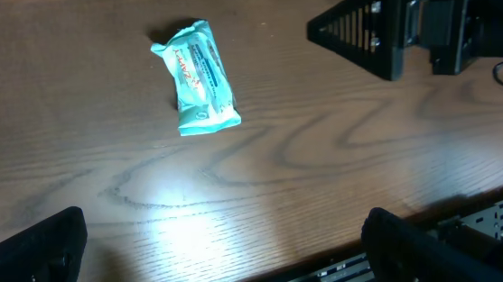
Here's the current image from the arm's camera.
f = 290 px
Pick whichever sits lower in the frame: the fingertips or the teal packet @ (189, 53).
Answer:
the fingertips
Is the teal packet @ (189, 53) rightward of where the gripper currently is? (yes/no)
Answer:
no
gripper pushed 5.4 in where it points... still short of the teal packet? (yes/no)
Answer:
yes
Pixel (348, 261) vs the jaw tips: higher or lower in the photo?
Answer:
lower
